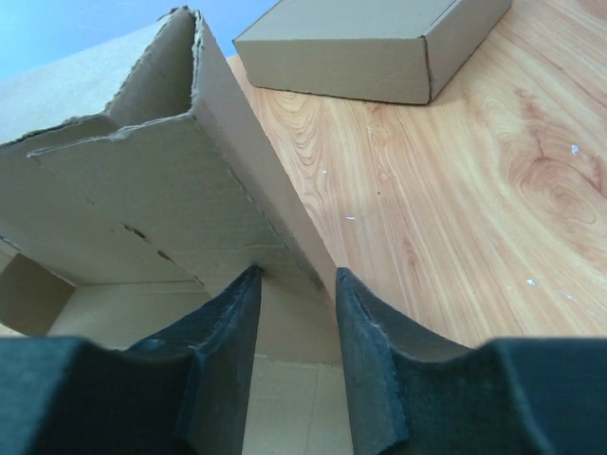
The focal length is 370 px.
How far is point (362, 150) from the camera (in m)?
0.332
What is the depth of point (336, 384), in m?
0.208
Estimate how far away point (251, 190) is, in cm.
11.0
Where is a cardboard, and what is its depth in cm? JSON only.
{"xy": [393, 51], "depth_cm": 32.0}
